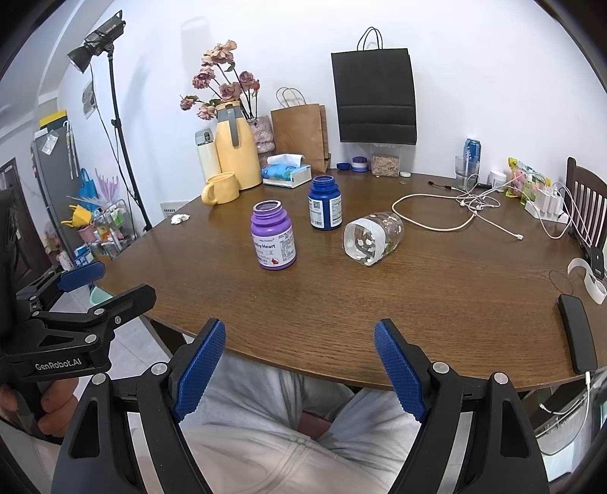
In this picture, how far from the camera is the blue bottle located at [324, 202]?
approximately 421 millimeters

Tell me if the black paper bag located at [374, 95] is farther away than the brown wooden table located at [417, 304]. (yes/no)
yes

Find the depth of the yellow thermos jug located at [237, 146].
approximately 665 millimeters

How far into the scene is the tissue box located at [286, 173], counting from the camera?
approximately 683 millimeters

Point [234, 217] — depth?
approximately 571 millimeters

